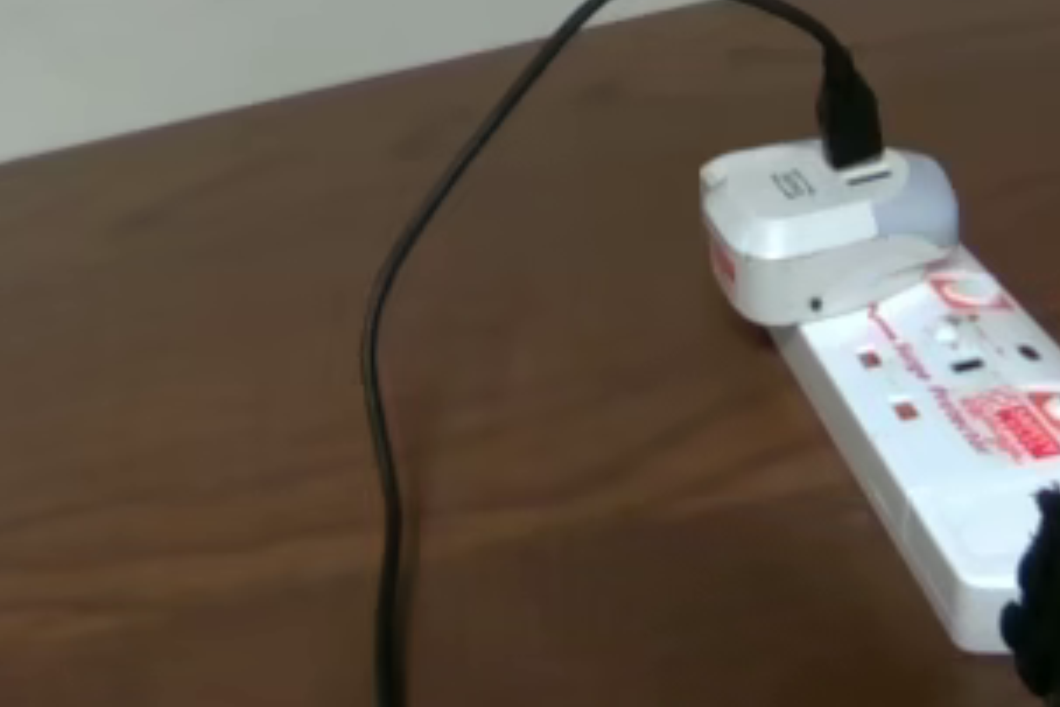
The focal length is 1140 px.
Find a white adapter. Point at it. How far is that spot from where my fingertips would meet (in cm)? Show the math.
Where the fingertips would meet: at (406, 643), depth ≈ 9.5 cm
White adapter: at (827, 236), depth ≈ 32.7 cm
Ahead = object depth - fingertip depth = 32.7 - 9.5 = 23.2 cm
Right of the fingertips ≈ 12.1 cm
Down from the fingertips ≈ -3.2 cm
Distance = √(ahead² + right² + down²) = √(23.2² + 12.1² + (-3.2)²) = 26.4 cm
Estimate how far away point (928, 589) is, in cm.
27.5
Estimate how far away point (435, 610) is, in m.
0.306
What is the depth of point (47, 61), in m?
0.608
